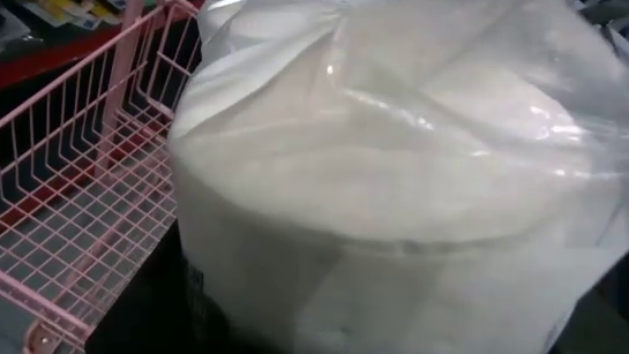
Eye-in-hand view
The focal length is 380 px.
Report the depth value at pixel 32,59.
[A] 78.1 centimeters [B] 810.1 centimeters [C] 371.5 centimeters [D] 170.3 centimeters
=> A
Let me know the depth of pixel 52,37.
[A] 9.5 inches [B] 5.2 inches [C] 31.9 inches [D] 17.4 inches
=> C
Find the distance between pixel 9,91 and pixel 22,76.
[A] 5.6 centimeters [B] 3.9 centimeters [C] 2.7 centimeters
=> B
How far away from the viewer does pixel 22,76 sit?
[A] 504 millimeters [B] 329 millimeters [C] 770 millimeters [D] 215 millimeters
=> C
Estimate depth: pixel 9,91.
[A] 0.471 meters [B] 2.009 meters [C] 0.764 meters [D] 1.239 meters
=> C
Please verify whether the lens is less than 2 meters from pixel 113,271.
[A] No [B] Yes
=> B
